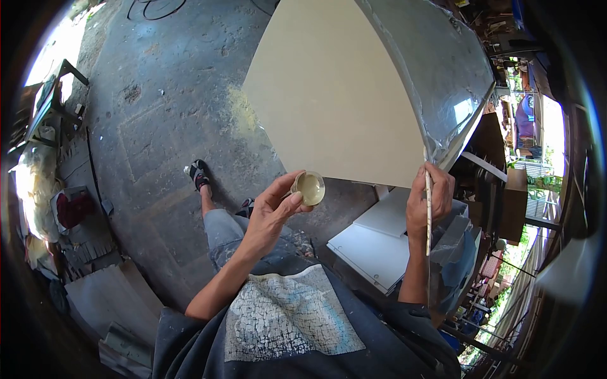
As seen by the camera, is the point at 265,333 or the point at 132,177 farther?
the point at 132,177

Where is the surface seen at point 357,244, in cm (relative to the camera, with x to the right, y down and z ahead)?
(41.6, 40.5, 143.3)

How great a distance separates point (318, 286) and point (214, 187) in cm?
104.2

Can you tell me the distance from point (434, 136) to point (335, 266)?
4.908 ft

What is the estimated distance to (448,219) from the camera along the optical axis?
1.226 meters

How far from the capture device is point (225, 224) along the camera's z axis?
670 millimetres

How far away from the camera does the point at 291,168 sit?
138.5cm

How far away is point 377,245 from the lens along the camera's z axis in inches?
53.52

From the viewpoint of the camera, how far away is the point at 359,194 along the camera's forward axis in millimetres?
1616

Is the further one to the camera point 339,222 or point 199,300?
point 339,222

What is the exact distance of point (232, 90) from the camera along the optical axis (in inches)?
44.87

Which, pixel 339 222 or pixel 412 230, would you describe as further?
pixel 339 222

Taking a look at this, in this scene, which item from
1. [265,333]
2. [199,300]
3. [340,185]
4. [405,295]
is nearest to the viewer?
[265,333]

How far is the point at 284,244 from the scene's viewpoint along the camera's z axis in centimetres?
52.3

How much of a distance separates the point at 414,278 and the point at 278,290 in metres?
0.265

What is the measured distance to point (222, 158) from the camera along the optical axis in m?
1.168

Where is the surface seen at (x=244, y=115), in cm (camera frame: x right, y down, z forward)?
(-40.0, -52.3, 118.9)

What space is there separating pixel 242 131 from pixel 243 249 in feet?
3.549

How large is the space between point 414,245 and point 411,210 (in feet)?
0.238

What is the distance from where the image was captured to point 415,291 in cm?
31.2

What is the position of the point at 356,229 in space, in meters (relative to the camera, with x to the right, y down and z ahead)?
(0.440, 0.307, 1.556)

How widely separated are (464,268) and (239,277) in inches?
53.56

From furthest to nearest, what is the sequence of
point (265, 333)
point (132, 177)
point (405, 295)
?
1. point (132, 177)
2. point (405, 295)
3. point (265, 333)
